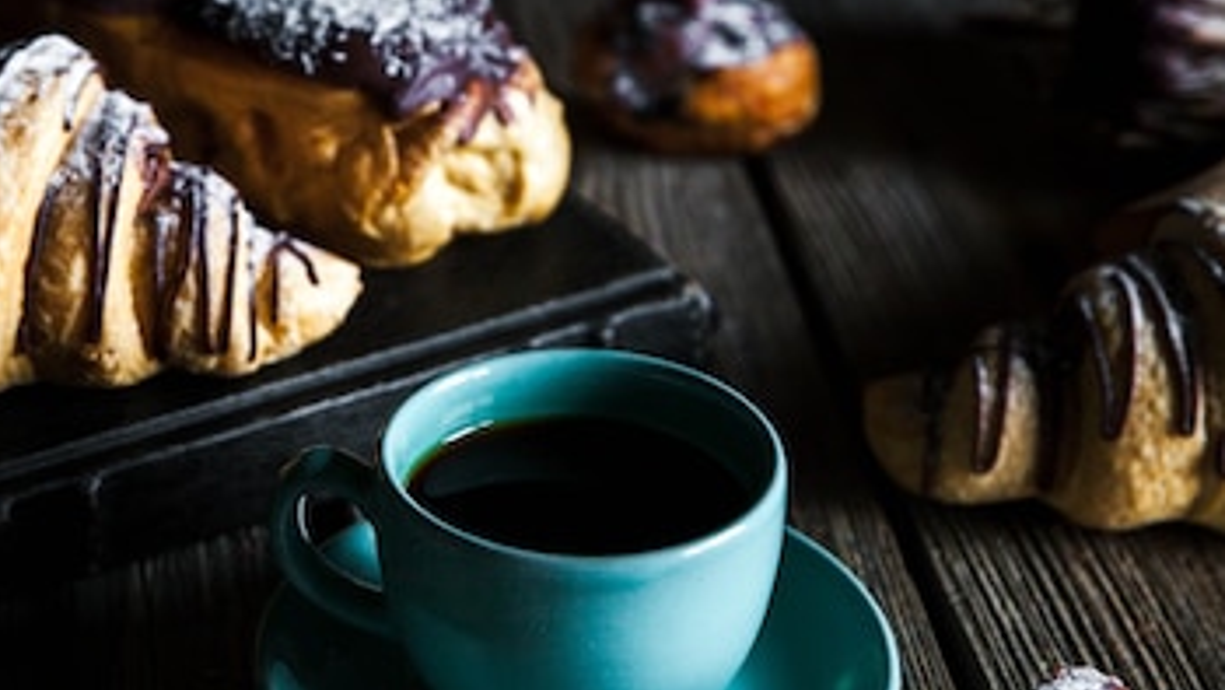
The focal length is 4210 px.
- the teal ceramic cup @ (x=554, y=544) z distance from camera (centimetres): 77.2
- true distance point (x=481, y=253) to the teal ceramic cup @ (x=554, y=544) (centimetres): 13.6
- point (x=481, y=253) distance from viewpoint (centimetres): 89.9
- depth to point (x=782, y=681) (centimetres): 79.9
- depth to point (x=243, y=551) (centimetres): 85.4
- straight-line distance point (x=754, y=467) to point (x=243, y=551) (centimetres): 12.5
